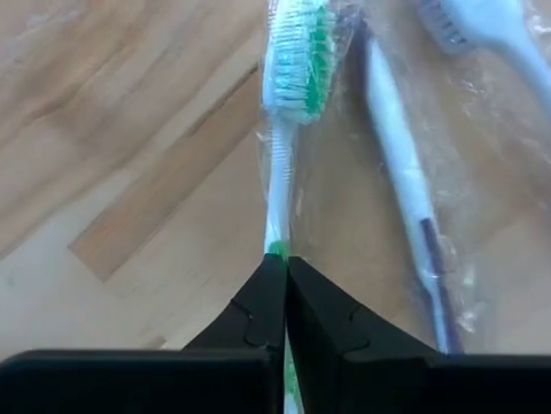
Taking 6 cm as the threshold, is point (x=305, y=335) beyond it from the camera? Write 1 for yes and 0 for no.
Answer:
1
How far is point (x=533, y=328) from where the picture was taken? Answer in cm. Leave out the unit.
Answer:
13.6
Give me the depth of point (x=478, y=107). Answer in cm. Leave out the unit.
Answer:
11.5
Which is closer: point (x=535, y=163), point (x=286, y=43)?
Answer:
point (x=286, y=43)
